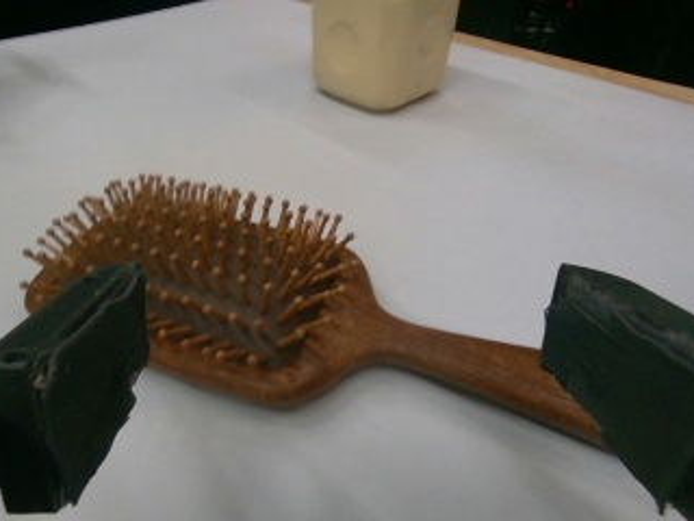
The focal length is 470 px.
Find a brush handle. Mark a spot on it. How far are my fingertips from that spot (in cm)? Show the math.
Where the fingertips would meet: pixel (333, 296), depth: about 11.2 cm
Brush handle: pixel (493, 370), depth: about 15.5 cm
Ahead = object depth - fingertip depth = 15.5 - 11.2 = 4.3 cm
Right of the fingertips: about 5.6 cm
Down from the fingertips: about 2.7 cm
Distance = sqrt(ahead^2 + right^2 + down^2) = sqrt(4.3^2 + 5.6^2 + 2.7^2) = 7.6 cm
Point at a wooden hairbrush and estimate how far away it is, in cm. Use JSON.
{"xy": [270, 320], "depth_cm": 16.9}
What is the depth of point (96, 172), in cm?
28.4
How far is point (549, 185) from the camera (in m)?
0.261
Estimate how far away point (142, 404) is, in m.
0.164
